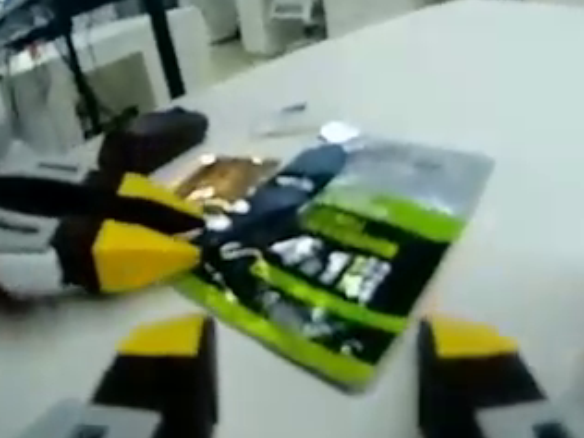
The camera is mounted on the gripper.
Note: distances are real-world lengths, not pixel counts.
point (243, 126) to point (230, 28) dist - 435.4 cm.
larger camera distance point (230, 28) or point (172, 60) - Point (230, 28).
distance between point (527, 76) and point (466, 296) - 29.7 cm.
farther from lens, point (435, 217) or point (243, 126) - Point (243, 126).
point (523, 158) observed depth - 21.3 cm.
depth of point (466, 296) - 14.6 cm.
